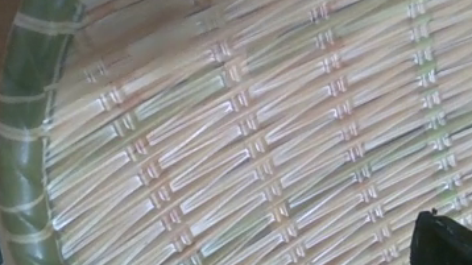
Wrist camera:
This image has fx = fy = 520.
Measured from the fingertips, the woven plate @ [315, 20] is 2.4 in away.
